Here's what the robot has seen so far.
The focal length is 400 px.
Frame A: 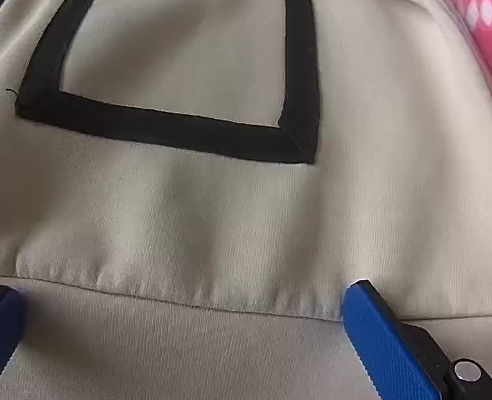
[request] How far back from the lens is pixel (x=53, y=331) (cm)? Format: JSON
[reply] {"value_cm": 9.8}
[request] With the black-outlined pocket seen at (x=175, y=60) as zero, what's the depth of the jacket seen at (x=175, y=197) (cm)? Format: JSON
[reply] {"value_cm": -2.7}
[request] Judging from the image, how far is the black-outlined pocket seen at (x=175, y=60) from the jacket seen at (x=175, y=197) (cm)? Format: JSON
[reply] {"value_cm": 6.1}
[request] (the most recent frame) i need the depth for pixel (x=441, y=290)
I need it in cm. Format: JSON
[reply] {"value_cm": 11.9}
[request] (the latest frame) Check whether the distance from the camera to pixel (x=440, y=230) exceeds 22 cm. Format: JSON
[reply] {"value": false}
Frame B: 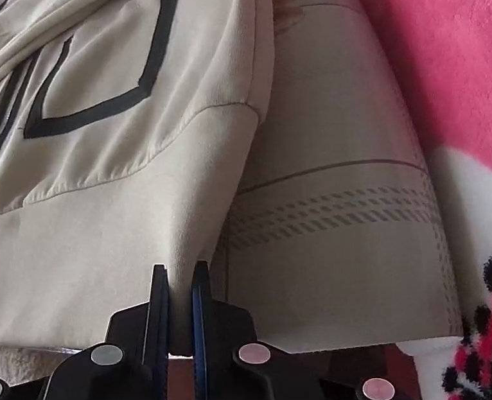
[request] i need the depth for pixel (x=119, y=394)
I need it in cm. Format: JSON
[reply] {"value_cm": 7.3}
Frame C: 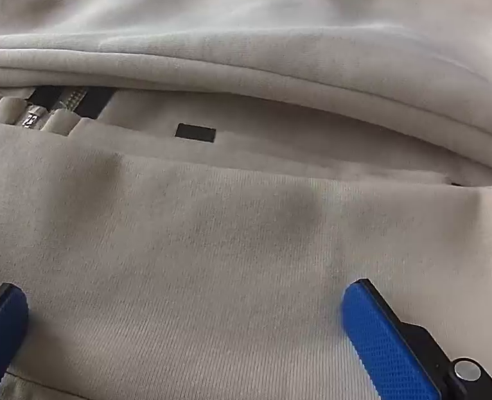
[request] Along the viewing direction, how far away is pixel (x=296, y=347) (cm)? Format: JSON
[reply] {"value_cm": 10.7}
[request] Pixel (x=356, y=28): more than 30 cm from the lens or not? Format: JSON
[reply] {"value": false}
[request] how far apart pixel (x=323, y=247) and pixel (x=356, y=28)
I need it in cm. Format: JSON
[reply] {"value_cm": 9.0}
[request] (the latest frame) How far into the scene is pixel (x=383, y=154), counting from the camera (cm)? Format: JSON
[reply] {"value_cm": 14.8}
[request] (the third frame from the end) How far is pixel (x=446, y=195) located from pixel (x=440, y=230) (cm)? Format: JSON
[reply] {"value_cm": 1.5}
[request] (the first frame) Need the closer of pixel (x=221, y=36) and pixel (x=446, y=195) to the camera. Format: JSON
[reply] {"value": "pixel (x=446, y=195)"}
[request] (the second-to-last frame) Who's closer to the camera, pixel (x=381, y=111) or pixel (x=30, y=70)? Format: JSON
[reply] {"value": "pixel (x=381, y=111)"}
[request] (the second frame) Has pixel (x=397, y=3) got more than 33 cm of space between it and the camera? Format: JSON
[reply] {"value": false}
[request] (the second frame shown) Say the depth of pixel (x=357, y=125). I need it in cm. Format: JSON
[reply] {"value_cm": 14.9}
